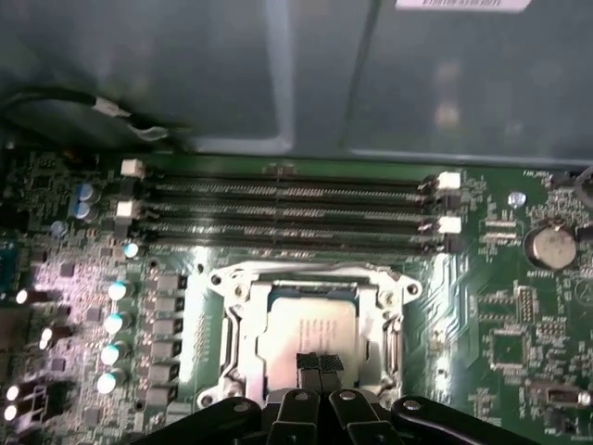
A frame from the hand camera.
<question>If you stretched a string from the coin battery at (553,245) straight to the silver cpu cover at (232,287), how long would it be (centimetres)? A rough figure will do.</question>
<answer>15 centimeters</answer>
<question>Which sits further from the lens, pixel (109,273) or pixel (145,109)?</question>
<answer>Pixel (109,273)</answer>
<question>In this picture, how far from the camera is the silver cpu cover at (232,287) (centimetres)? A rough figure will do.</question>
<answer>17 centimeters</answer>
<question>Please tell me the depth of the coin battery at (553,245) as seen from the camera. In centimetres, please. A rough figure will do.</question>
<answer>17 centimeters</answer>
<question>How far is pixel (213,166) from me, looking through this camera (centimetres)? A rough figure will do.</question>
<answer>19 centimeters</answer>
